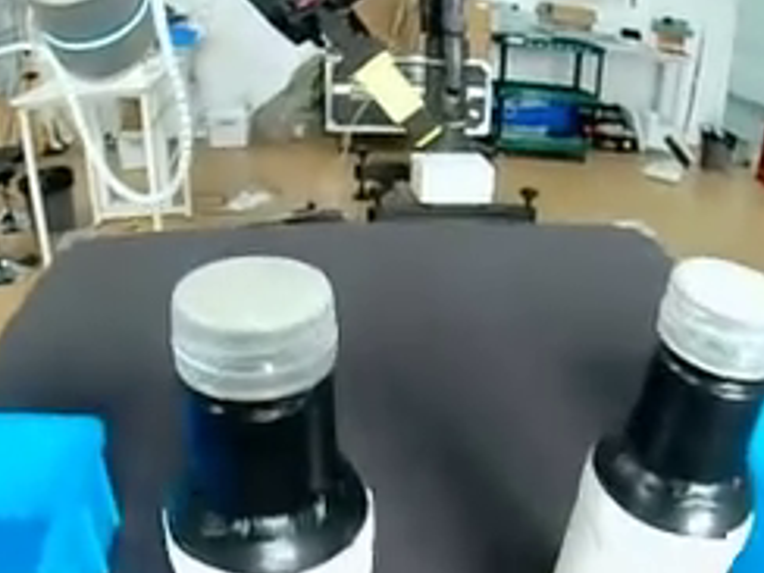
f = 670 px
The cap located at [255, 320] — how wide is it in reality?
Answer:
About 3.7 centimetres
